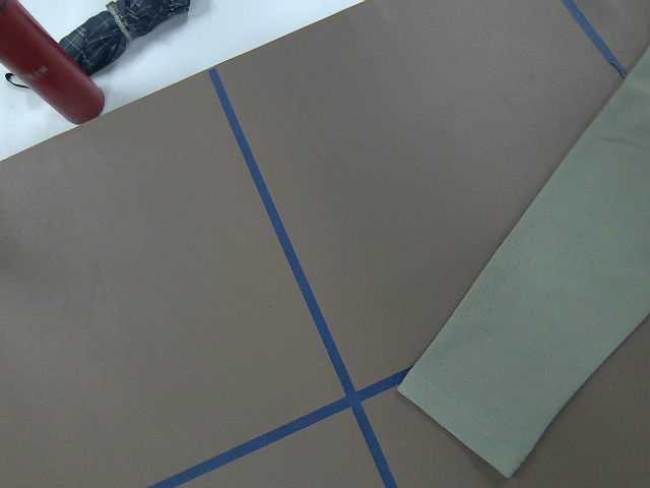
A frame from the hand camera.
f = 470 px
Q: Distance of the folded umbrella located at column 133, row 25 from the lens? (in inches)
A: It's roughly 26.2 inches from the lens.
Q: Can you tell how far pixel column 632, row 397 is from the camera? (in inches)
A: I'd say 16.5 inches.
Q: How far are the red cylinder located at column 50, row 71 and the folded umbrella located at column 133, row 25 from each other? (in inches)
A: Roughly 5.8 inches in a straight line.
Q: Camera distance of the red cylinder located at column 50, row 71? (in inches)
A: Roughly 22.6 inches.
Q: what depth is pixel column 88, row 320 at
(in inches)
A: Roughly 19.0 inches from the viewpoint.
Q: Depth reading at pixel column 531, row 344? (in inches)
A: It's about 17.2 inches away.
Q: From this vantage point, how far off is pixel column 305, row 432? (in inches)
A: Around 17.2 inches.
